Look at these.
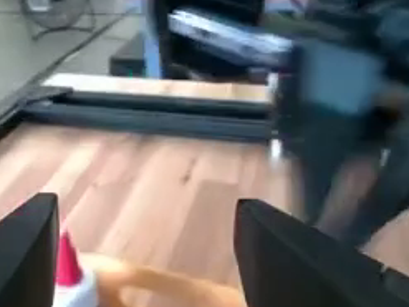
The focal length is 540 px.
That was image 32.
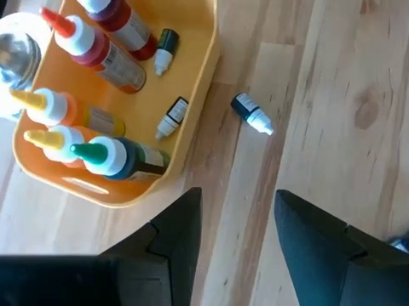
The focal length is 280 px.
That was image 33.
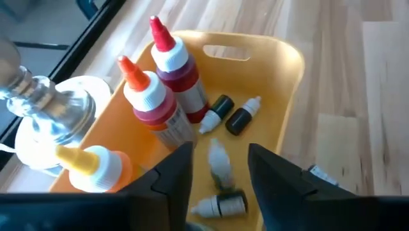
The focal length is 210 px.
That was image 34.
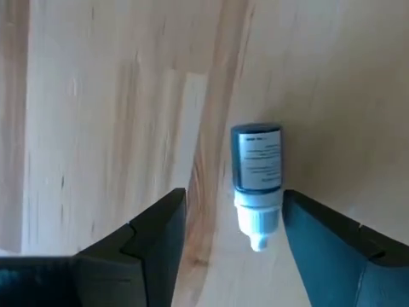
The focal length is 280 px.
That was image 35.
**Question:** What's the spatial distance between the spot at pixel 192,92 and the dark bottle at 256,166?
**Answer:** About 4.3 cm.

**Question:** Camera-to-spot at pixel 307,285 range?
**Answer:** About 8.6 cm.

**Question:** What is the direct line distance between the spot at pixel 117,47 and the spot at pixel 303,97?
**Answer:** About 8.5 cm.

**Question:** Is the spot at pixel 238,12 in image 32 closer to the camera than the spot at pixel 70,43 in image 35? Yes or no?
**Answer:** No.

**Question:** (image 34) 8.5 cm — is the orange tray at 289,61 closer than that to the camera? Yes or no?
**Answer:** No.

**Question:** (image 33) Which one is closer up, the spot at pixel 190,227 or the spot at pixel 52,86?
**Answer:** The spot at pixel 190,227.

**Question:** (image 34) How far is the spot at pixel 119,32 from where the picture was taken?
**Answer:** About 38.2 cm.

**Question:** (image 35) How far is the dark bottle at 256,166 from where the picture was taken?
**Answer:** About 10.5 cm.

